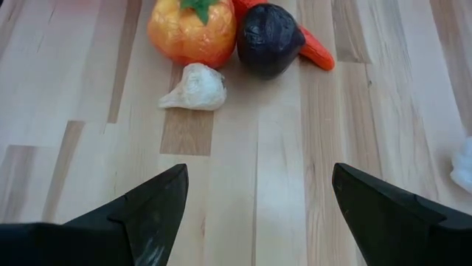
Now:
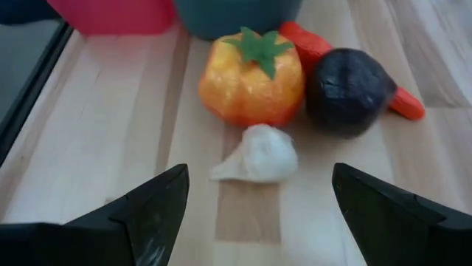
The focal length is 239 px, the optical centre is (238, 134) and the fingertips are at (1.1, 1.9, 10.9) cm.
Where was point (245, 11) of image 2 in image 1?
out of view
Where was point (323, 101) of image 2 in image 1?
[245, 46]
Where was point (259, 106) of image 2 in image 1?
[195, 47]
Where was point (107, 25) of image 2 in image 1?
out of view
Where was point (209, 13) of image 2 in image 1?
out of view
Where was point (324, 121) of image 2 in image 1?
[248, 63]
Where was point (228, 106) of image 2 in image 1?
[170, 45]
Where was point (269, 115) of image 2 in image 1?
[204, 55]
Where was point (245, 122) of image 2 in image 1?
[185, 60]
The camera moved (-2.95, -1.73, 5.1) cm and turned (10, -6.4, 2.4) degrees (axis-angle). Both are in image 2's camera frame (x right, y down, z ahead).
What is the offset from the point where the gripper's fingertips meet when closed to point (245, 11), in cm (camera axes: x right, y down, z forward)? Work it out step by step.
In image 1: out of view, so can't triangulate
Depth by eye ≈ 22.2 cm
Right of the camera = (x - centre x) * depth / focal length = (245 - 238) * 22.2 / 239 = 0.7 cm
Down from the camera = (y - centre y) * depth / focal length = (11 - 134) * 22.2 / 239 = -11.4 cm
From the fingertips = (right, down, depth) - fingertips = (0.7, -11.4, 22.2) - (1.1, 1.9, 10.9) = (-0.4, -13.3, 11.3) cm
Between the fingers? no
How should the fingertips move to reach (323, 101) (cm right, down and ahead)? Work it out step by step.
In image 1: (245, 46)
Lens distortion: small
Corrected for the turn = (245, 46) rotated by (-10, 6.4, -2.4) degrees = (268, 90)
Disparity in x = 268 - 323 = -55 px
Pixels from centre = 268 - 238 = 30 px
Depth = (focal length * move right - pixels from centre * move ahead) / disparity = (239 * (-2.95) - 30 * 5.1) / (-55) = (-705.05 - 153) / (-55) = -858.05 / (-55) = 15.6 cm
Right of the camera = (x - centre x) * depth / focal length = (323 - 238) * 15.6 / 239 = 5.5 cm
Down from the camera = (y - centre y) * depth / focal length = (101 - 134) * 15.6 / 239 = -2.2 cm
From the fingertips = (right, down, depth) - fingertips = (5.5, -2.2, 15.6) - (1.1, 1.9, 10.9) = (4.4, -4.1, 4.7) cm
Between the fingers? no
